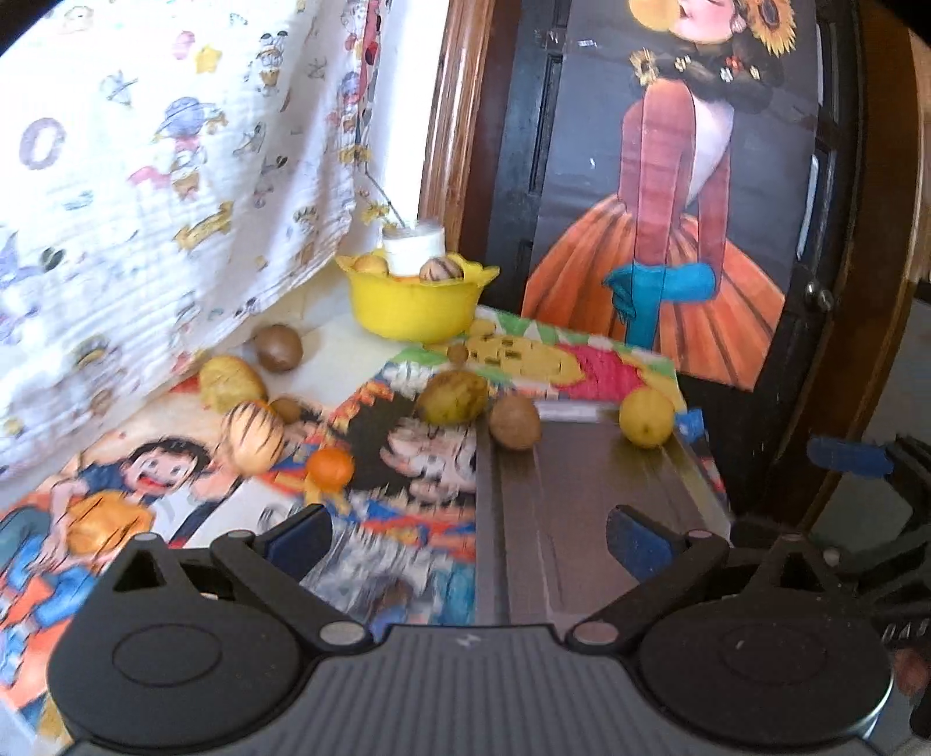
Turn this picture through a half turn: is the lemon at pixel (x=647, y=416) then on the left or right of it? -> left
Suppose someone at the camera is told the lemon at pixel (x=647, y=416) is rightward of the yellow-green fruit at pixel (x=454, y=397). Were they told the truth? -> yes
